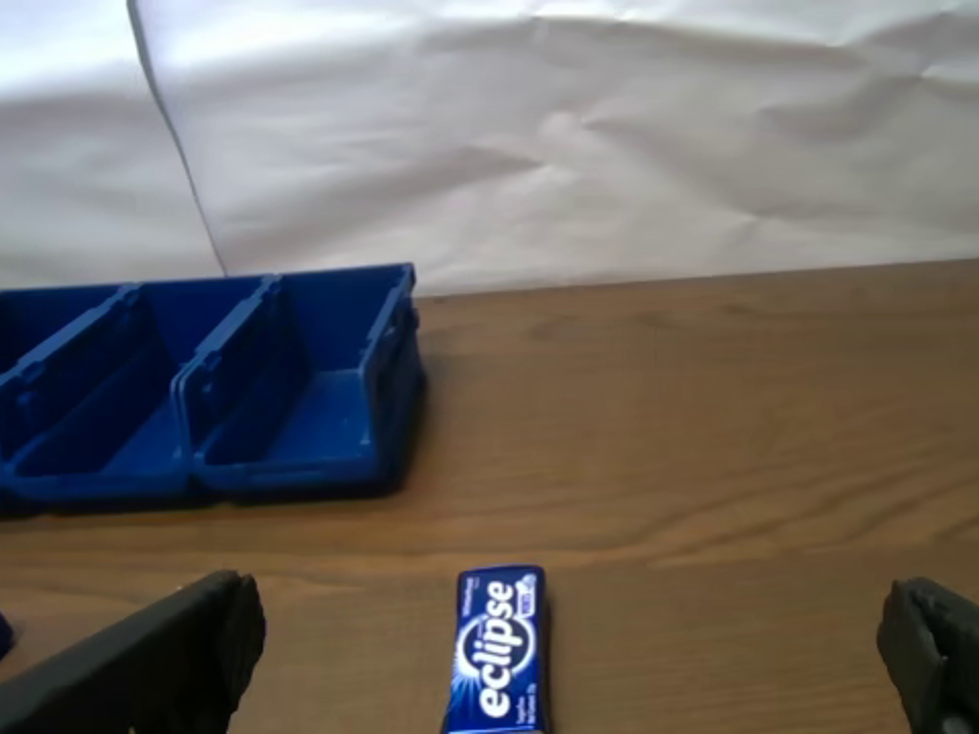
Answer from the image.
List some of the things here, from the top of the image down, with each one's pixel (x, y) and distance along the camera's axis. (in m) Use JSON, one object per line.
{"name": "blue plastic bin", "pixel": [315, 382], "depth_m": 0.490}
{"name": "blue eclipse mint tin", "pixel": [498, 671], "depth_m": 0.252}

